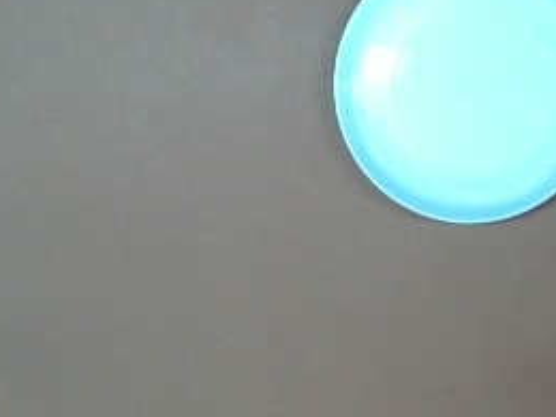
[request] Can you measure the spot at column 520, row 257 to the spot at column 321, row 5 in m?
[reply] 0.225
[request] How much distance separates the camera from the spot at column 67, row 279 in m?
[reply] 0.656
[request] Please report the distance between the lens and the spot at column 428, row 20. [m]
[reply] 0.566
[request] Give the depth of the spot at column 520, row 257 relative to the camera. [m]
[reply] 0.572
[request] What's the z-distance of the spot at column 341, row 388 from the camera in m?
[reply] 0.613
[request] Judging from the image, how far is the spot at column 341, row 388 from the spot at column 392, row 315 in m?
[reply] 0.068
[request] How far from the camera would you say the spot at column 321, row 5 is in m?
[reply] 0.590
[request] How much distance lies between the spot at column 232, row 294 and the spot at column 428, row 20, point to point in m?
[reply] 0.242
